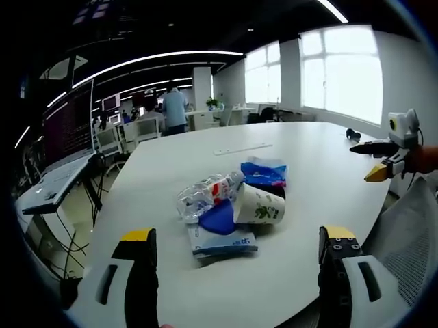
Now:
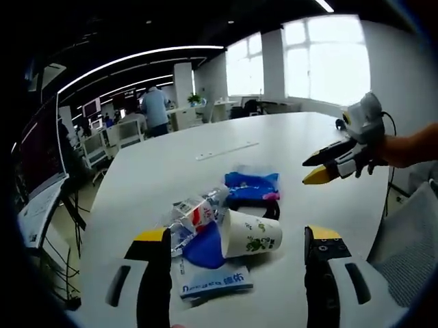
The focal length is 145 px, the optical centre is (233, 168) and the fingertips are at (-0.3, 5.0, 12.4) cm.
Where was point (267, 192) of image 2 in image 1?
[275, 180]
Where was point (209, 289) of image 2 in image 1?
[219, 247]
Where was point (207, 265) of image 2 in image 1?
[218, 231]
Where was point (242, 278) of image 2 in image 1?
[249, 242]
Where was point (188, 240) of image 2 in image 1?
[204, 211]
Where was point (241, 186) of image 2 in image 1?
[254, 175]
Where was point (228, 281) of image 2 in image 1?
[236, 243]
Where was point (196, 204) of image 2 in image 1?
[217, 180]
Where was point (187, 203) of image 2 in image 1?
[209, 179]
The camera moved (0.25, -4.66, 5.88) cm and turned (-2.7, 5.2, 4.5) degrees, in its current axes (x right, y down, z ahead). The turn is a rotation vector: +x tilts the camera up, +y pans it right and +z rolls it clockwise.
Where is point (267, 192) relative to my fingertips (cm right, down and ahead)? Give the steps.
Same point in image 1: (275, 180)
Lens distortion: small
Corrected for the turn = (275, 180) rotated by (2.7, -5.2, -4.5) degrees = (262, 170)
Disparity in y = 170 − 192 = -22 px
Pixels from centre = 170 − 168 = 2 px
Depth = (focal length × move down − pixels from centre × move ahead) ÷ disparity = (145 × (-4.66) − 2 × 5.88) ÷ (-22) = (-675.7 − 11.76) ÷ (-22) = -687.46 ÷ (-22) = 31.2 cm
Right of the camera ≈ 7.6 cm
Down from the camera ≈ 5.4 cm
Offset = (right, down, depth) − fingertips = (7.6, 5.4, 31.2) − (-0.3, 5.0, 12.4) = (7.9, 0.4, 18.8) cm
Would closing now pinch that exact spot? no
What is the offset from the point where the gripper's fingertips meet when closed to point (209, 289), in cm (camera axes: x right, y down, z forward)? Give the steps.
Same point in image 1: (219, 247)
Lens distortion: too large to triangulate
Depth ≈ 13.8 cm
Right of the camera ≈ -3.0 cm
Down from the camera ≈ 15.8 cm
Offset = (right, down, depth) − fingertips = (-3.0, 15.8, 13.8) − (-0.3, 5.0, 12.4) = (-2.7, 10.8, 1.4) cm
Would closing now pinch that exact spot? no
